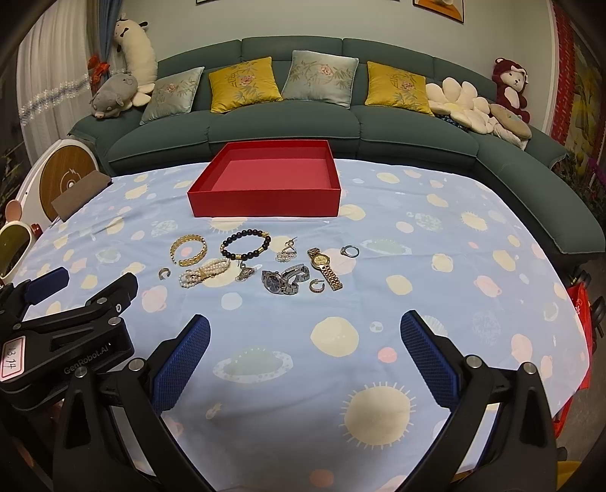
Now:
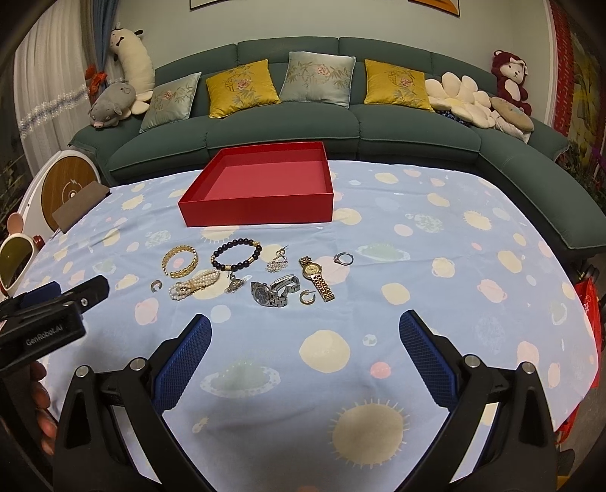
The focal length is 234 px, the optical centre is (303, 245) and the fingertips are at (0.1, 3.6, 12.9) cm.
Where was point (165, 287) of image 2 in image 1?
[174, 274]
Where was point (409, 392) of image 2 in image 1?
[414, 376]
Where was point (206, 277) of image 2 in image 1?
[217, 266]
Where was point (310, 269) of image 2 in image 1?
[318, 260]
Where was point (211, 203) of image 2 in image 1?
[219, 194]
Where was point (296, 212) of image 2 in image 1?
[304, 206]
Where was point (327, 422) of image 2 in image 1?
[340, 404]
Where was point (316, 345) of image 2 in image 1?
[326, 331]
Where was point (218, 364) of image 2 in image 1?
[230, 350]
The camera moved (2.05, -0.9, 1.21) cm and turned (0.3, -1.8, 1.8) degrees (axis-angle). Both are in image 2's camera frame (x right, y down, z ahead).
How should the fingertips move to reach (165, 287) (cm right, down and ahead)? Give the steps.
In image 1: (174, 274)
Lens distortion: too large to triangulate
Depth by eye ~ 26.4 cm
Right of the camera ~ -18.1 cm
Down from the camera ~ 5.5 cm
Offset = (right, down, depth) - fingertips = (-18.1, 5.5, 26.4) - (0.1, 3.6, 12.9) = (-18.2, 1.9, 13.5) cm
Between the fingers? no
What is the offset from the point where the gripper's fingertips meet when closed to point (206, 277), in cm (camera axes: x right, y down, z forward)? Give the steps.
In image 1: (217, 266)
Lens distortion: too large to triangulate
Depth by eye ~ 26.9 cm
Right of the camera ~ -11.9 cm
Down from the camera ~ 4.0 cm
Offset = (right, down, depth) - fingertips = (-11.9, 4.0, 26.9) - (0.1, 3.6, 12.9) = (-12.0, 0.4, 14.0) cm
Between the fingers? no
